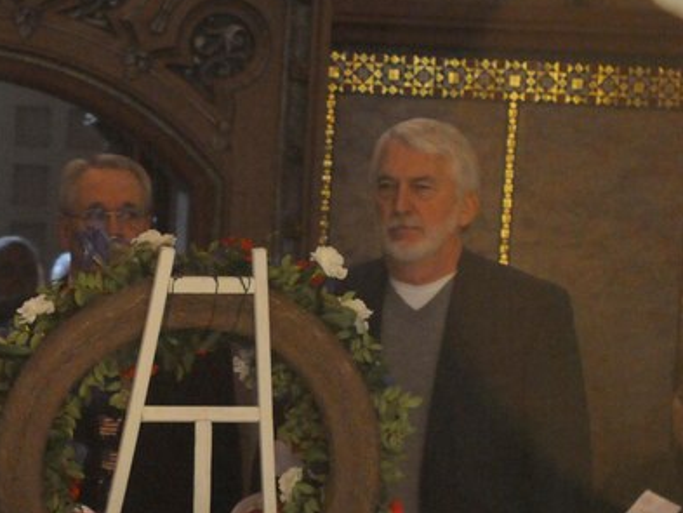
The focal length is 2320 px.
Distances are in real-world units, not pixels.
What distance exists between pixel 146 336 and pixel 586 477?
1.67m

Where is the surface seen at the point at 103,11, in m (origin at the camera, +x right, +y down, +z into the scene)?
(-0.77, -0.80, 7.53)

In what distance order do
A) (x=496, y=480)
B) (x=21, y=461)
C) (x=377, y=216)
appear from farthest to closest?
(x=377, y=216) → (x=496, y=480) → (x=21, y=461)

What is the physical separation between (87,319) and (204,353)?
0.51 m

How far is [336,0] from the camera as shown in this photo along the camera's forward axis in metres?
7.54

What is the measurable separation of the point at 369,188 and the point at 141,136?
2.49 ft

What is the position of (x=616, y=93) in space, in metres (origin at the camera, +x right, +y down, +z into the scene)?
(0.89, -0.53, 7.71)

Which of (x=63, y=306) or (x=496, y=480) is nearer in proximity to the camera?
(x=63, y=306)

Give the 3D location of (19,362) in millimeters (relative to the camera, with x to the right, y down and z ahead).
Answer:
(-704, 232, 5051)

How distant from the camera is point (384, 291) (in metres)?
6.49

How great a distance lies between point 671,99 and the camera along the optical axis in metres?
7.74

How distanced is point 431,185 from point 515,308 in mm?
439

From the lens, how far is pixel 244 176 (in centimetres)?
755

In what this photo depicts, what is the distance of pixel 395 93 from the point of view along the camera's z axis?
300 inches

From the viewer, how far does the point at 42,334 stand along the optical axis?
505cm

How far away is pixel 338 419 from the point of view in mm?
5107

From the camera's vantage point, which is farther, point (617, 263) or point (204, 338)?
point (617, 263)

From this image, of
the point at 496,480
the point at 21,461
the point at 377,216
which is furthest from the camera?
the point at 377,216

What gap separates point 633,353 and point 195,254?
290cm

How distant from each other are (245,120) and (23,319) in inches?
103

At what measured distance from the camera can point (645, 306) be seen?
7706 mm

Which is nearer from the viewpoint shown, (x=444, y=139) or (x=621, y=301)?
(x=444, y=139)

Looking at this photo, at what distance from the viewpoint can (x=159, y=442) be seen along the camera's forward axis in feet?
18.2
